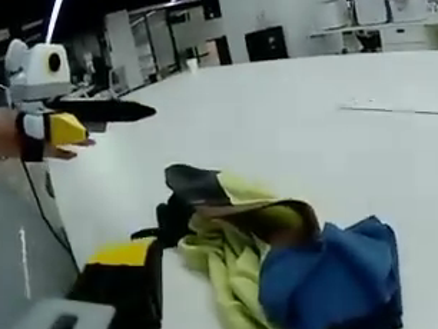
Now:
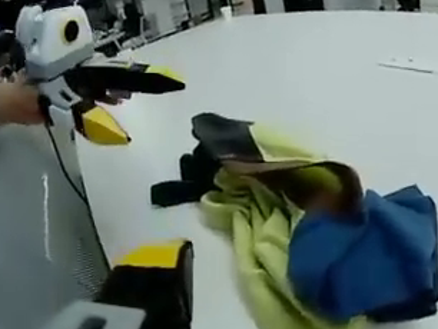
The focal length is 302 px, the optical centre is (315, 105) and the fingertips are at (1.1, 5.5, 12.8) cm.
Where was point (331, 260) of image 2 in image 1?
[294, 284]
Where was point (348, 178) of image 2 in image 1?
[306, 213]
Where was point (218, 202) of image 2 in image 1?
[193, 244]
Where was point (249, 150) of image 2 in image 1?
[218, 195]
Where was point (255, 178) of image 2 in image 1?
[226, 220]
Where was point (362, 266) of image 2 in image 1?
[325, 289]
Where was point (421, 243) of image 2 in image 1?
[378, 266]
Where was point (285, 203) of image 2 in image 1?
[254, 241]
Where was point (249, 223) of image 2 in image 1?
[223, 262]
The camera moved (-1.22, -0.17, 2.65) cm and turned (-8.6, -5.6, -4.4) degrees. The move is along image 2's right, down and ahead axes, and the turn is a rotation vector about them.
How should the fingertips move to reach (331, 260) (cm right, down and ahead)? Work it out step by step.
In image 1: (294, 284)
Lens distortion: too large to triangulate
Estimated depth ≈ 14.8 cm
Right of the camera ≈ 0.8 cm
Down from the camera ≈ 8.4 cm
Offset = (right, down, depth) − fingertips = (0.8, 8.4, 14.8) − (1.1, 5.5, 12.8) = (-0.3, 2.9, 2.0) cm
Is that point where the fingertips would close? no
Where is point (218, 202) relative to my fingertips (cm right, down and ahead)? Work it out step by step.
In image 1: (193, 244)
Lens distortion: too large to triangulate
Estimated depth ≈ 27.1 cm
Right of the camera ≈ -9.4 cm
Down from the camera ≈ 9.4 cm
Offset = (right, down, depth) − fingertips = (-9.4, 9.4, 27.1) − (1.1, 5.5, 12.8) = (-10.5, 3.9, 14.3) cm
Is that point where the fingertips would close? no
